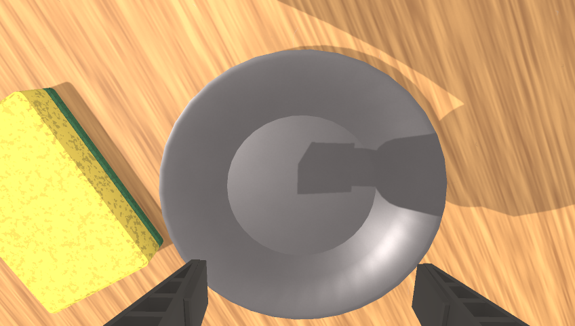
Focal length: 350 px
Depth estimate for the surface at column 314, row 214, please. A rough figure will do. Roughly 0.20 m.
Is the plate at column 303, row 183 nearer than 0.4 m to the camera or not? Yes.
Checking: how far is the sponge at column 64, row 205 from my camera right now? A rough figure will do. Roughly 0.18 m.
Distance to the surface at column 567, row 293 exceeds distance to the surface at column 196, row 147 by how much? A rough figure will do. Roughly 0.04 m.
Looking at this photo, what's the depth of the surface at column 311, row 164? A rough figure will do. Roughly 0.19 m.
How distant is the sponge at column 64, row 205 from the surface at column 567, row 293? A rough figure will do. Roughly 0.29 m.
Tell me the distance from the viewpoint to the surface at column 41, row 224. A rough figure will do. Roughly 0.18 m.
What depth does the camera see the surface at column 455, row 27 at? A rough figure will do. Roughly 0.18 m.
